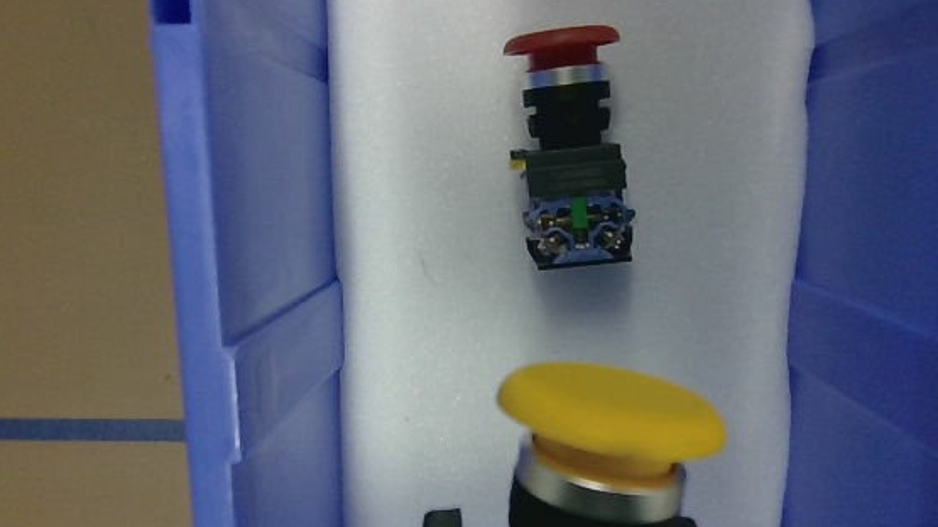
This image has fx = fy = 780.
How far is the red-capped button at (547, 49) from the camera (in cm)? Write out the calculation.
Real size: about 3.7 cm
Opposite edges: (508, 55), (618, 40)
Size in pixels = sqrt((618 - 508)^2 + (55 - 40)^2) = 111 px
Depth = focal length * real size / size in pixels = 780 * 3.7 / 111 = 26.0 cm
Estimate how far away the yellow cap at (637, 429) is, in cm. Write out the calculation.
Real size: about 4.0 cm
Opposite edges: (497, 398), (720, 448)
Size in pixels = sqrt((720 - 497)^2 + (448 - 398)^2) = 229 px
Depth = focal length * real size / size in pixels = 780 * 4.0 / 229 = 13.6 cm
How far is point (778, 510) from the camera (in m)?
0.304
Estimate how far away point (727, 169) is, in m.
0.286
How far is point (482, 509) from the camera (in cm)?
30.5
